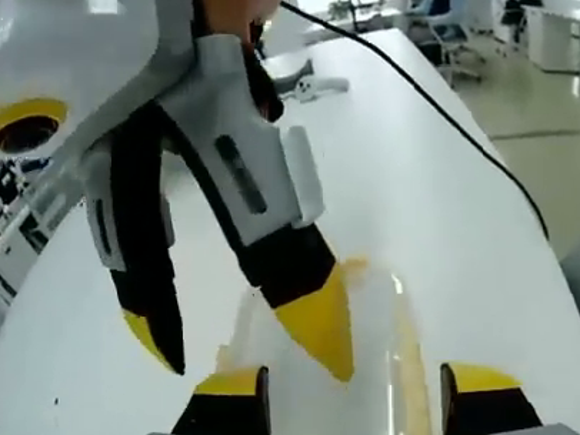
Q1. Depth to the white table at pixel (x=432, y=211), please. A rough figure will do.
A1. 29 centimeters

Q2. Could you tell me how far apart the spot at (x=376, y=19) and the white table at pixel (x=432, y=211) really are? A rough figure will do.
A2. 302 centimeters

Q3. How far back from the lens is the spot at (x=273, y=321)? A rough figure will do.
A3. 26 centimeters

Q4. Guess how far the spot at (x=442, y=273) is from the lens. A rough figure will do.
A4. 23 centimeters

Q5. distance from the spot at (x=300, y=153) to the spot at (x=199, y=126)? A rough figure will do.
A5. 3 centimeters

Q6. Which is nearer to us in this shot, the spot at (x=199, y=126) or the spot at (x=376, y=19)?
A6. the spot at (x=199, y=126)

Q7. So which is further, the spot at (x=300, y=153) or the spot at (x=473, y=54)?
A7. the spot at (x=473, y=54)

